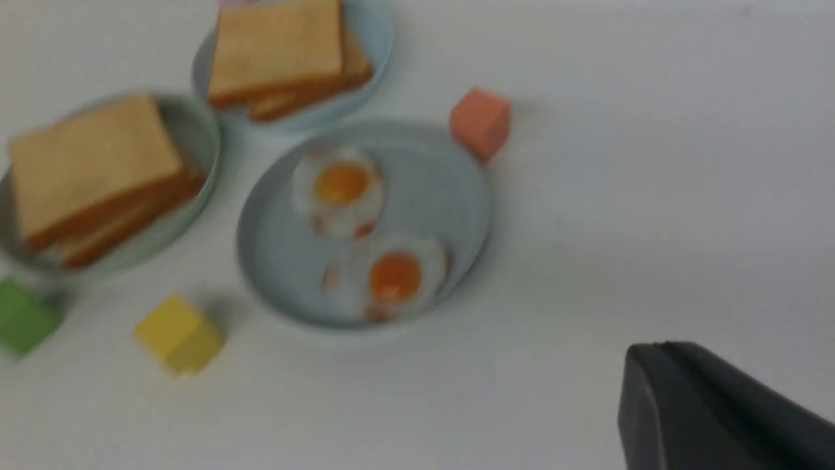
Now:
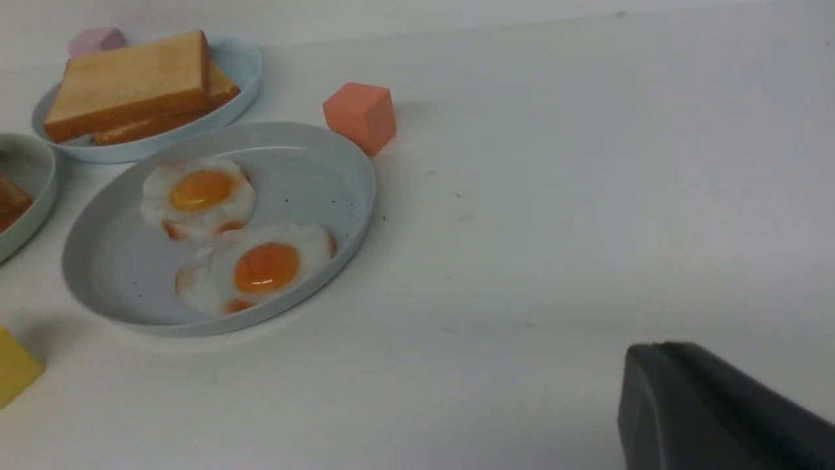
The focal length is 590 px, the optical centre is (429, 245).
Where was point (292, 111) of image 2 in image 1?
[417, 95]
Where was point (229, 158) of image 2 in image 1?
[365, 150]
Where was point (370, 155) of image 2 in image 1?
[485, 162]
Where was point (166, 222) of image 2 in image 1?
[313, 214]
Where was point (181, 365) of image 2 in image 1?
[329, 352]
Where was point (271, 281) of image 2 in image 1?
[398, 290]
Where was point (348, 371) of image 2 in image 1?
[456, 382]
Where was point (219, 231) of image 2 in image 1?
[356, 232]
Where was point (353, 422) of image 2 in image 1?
[459, 429]
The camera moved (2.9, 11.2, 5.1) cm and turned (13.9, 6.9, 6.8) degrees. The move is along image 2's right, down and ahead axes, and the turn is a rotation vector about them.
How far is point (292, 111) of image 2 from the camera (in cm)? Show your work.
Match in image 1: (417, 95)
Lens distortion: small
Without the rotation = (417, 95) rotated by (-13.9, -6.9, -6.8) degrees = (338, 247)
Parallax in y = 247 - 111 = 136 px
Pixels from centre = 247 - 245 = 2 px
Depth = (focal length · move down - pixels from centre · move ahead) / parallax = (590 · 11.2 - 2 · 5.1) / 136 = (6608 - 10.2) / 136 = 6597.8 / 136 = 48.5 cm
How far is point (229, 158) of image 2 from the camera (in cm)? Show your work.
Match in image 1: (365, 150)
Lens distortion: small
Without the rotation = (365, 150) rotated by (-13.9, -6.9, -6.8) degrees = (290, 306)
Parallax in y = 306 - 158 = 148 px
Pixels from centre = 306 - 245 = 61 px
Depth = (focal length · move down - pixels from centre · move ahead) / parallax = (590 · 11.2 - 61 · 5.1) / 148 = (6608 - 311.1) / 148 = 6296.9 / 148 = 42.5 cm
